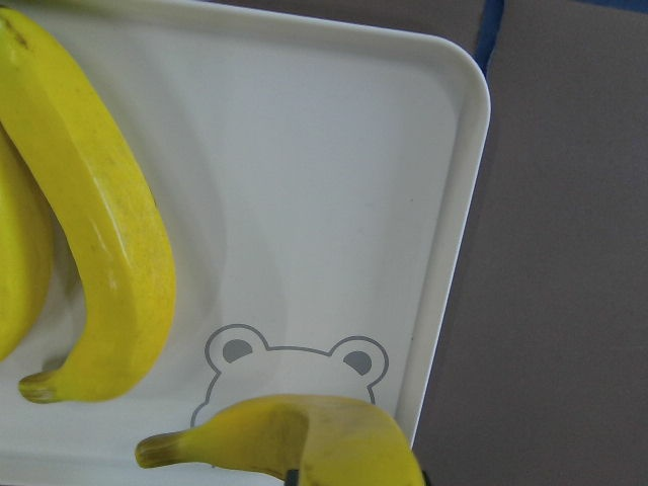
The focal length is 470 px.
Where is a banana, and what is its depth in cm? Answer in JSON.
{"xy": [66, 136], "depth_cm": 18.6}
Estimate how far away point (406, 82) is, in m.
0.22
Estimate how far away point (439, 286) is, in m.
0.25
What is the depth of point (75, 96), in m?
0.19
